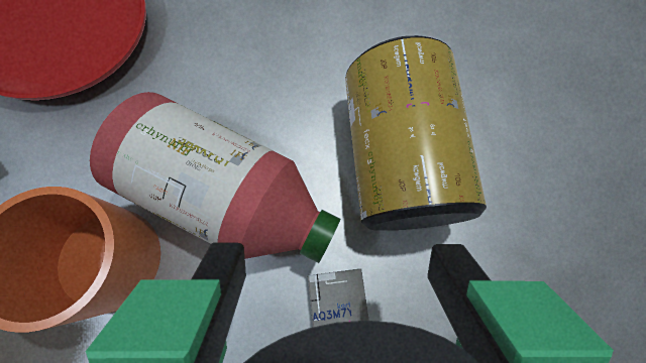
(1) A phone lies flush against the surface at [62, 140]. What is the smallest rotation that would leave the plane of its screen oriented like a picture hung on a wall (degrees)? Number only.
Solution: 90
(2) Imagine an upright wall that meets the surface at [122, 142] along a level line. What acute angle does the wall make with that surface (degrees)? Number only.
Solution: 77
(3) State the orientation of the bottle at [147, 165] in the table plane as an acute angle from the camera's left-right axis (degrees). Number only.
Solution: 27
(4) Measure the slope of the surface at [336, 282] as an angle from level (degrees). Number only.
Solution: 0
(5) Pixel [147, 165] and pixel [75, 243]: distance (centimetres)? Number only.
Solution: 10.0
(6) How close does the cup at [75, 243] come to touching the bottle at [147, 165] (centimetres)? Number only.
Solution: 0.6
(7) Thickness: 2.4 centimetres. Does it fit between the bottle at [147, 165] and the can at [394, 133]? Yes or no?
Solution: No
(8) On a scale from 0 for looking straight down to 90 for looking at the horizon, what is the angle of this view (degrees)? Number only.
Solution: 16
